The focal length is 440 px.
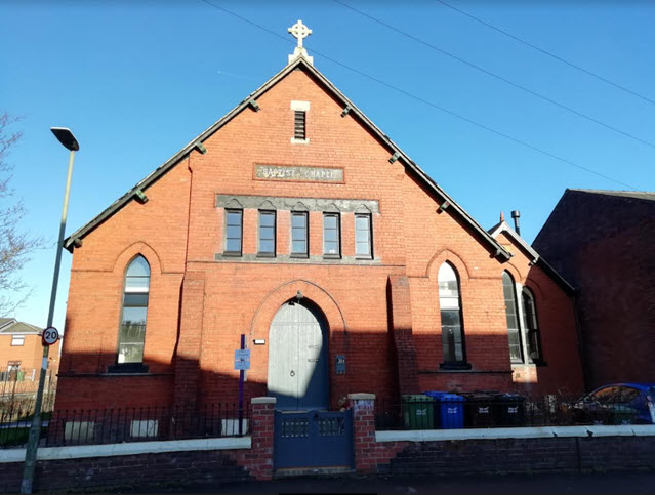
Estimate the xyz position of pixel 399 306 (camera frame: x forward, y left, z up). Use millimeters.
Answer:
(13617, -2209, -1830)

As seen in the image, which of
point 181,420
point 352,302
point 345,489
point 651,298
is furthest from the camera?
point 651,298

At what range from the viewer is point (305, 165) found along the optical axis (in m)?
14.9

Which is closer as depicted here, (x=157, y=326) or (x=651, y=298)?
(x=157, y=326)

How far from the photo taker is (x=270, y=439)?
29.2 ft

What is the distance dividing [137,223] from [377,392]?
8966mm

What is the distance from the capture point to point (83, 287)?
13.1 m

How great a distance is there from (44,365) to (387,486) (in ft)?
23.9

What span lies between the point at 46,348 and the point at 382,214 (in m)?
10.0

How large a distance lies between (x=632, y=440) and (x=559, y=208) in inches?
613

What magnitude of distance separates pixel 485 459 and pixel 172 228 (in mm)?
10620

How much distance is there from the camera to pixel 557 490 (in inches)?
324

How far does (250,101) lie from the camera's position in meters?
15.0

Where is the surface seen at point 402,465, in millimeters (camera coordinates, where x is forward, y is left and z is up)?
(9047, -1530, -4465)

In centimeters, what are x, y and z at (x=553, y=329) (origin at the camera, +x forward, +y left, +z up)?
(1834, -935, -340)

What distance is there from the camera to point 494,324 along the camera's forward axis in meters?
14.8

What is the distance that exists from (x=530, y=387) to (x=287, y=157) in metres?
12.7

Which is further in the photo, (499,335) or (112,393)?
(499,335)

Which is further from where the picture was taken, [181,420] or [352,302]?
[352,302]

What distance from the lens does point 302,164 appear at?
14867 mm

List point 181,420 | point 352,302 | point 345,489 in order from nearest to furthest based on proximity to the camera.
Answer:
point 345,489, point 181,420, point 352,302

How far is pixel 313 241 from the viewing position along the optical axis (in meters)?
14.2

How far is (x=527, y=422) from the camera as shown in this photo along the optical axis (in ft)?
35.9
